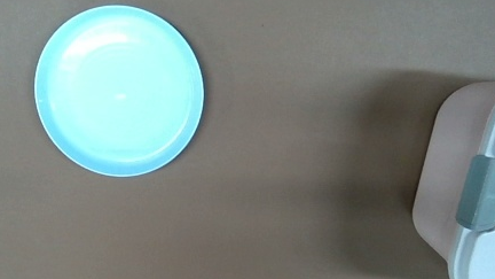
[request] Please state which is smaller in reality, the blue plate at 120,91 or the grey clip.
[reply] The grey clip.
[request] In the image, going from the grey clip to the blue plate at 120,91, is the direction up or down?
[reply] Up.
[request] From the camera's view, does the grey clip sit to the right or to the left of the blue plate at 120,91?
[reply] Right.
